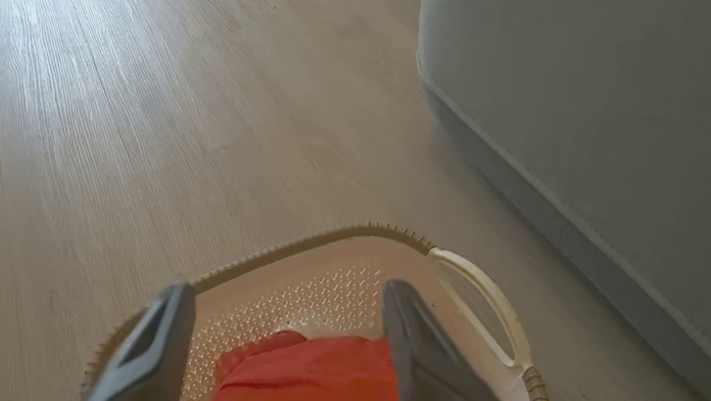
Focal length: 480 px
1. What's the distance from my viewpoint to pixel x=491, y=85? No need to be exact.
~0.51 m
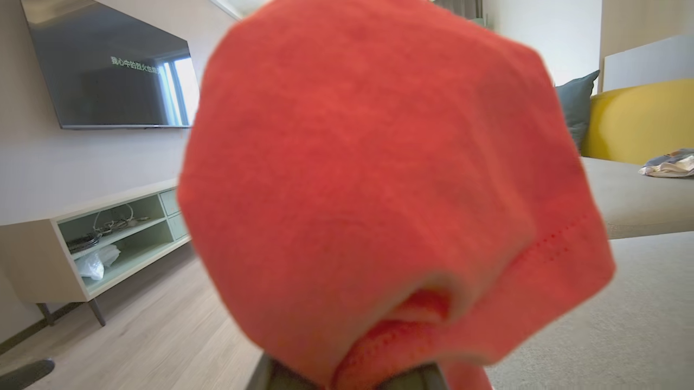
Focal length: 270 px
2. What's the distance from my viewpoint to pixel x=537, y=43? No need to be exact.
~2.21 m
